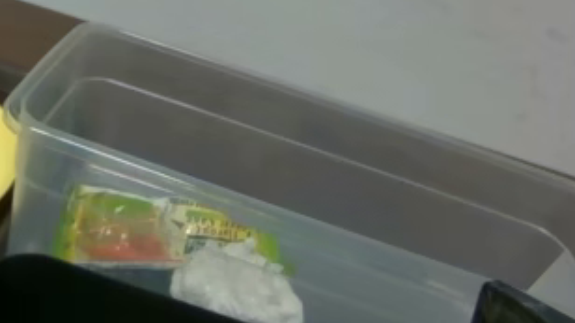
**Between the point at (77, 49) and the point at (419, 0), which is at greater depth?**
The more distant is the point at (419, 0).

**Who's farther from the camera here, the point at (68, 238) or the point at (316, 150)?**
It would be the point at (316, 150).

**Depth-wise, the point at (557, 98) or the point at (144, 75): which comes first?**
Pretty sure it's the point at (144, 75).

